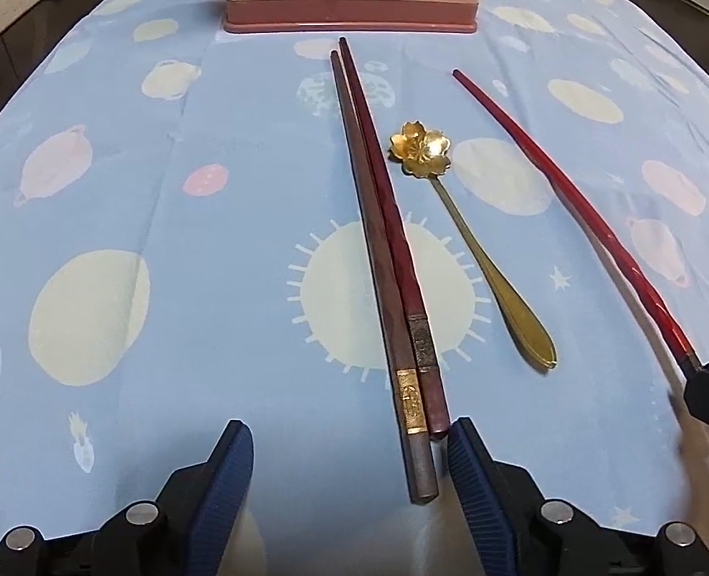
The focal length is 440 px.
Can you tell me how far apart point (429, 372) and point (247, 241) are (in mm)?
80

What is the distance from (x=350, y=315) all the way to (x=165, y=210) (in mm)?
86

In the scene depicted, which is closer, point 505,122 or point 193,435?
point 193,435

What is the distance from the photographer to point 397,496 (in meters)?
0.11

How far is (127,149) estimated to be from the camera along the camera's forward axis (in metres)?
0.18

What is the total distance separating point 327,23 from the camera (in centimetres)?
26.0

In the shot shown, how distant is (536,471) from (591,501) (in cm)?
2.3

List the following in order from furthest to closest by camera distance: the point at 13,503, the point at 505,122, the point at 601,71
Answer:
1. the point at 601,71
2. the point at 505,122
3. the point at 13,503

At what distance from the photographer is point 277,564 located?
0.10 metres

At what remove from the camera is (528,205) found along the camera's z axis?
0.18 meters

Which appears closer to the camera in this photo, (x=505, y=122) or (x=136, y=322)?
(x=136, y=322)

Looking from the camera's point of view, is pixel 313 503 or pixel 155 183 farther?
pixel 155 183

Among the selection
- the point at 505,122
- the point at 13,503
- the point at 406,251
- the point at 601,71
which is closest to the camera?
the point at 13,503

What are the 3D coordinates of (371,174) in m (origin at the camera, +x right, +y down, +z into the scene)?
(0.007, -0.047, 0.179)

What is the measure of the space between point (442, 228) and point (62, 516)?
0.17 m

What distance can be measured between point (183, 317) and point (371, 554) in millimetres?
94

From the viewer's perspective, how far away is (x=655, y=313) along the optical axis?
0.15m

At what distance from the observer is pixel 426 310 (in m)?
0.15

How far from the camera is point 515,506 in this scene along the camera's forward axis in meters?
0.08

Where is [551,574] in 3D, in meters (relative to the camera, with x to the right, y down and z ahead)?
(0.035, 0.049, 0.059)

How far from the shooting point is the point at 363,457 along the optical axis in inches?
4.72

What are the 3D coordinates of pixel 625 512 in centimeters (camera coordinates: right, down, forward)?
(9.1, 7.3, 11.2)

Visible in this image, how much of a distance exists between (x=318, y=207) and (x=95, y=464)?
122 mm
